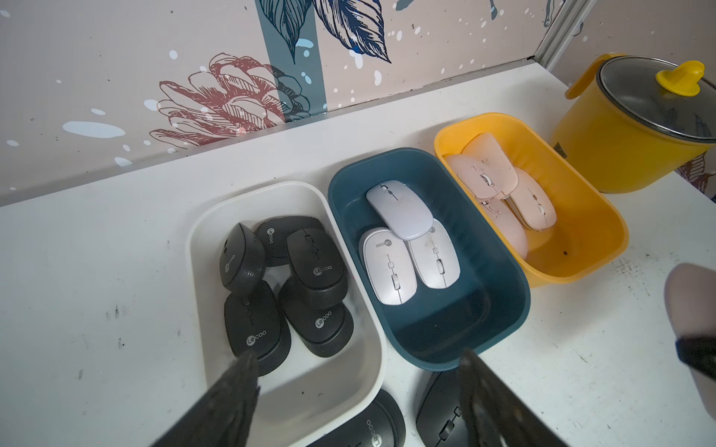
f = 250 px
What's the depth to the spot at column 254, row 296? Roughly 288 mm from the viewpoint.
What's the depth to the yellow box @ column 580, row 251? Roughly 348 mm from the viewpoint.
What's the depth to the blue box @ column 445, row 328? Roughly 301 mm from the viewpoint.
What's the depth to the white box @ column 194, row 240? Roughly 283 mm from the viewpoint.
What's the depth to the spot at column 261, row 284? Roughly 299 mm from the viewpoint.
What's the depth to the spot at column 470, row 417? Roughly 85 mm from the viewpoint.
